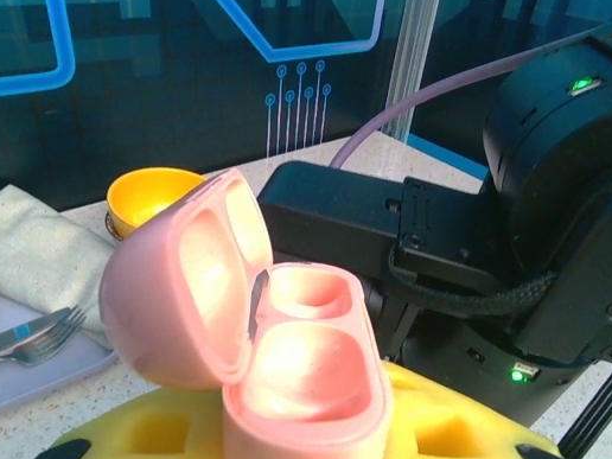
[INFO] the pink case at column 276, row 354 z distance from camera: 6 cm.
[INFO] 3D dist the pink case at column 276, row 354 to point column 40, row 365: 36 cm.
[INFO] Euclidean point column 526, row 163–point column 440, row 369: 8 cm.
